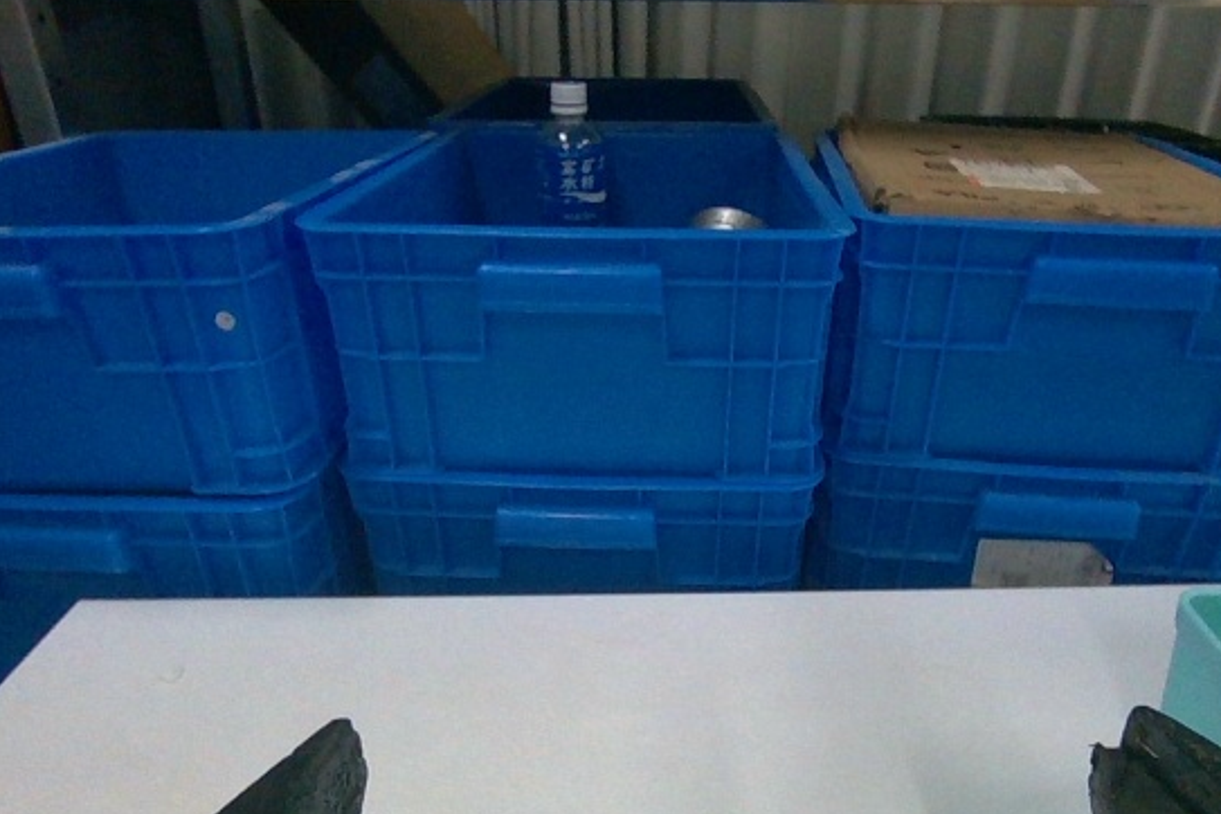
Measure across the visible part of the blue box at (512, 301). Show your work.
Actual size ≈ 29.0 cm
Edges: (328, 300), (827, 305)
Apparent size = √((827 - 328)² + (305 - 300)²) = 499 px
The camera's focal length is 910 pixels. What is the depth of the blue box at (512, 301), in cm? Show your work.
Distance = focal length · actual size / apparent size = 910 · 29.0 / 499 = 52.9 cm
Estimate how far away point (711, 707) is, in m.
0.48
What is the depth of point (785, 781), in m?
0.43
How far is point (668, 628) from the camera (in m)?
0.53
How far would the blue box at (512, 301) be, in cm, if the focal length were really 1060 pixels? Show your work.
Distance = focal length · actual size / apparent size = 1060 · 29.0 / 499 = 61.6 cm
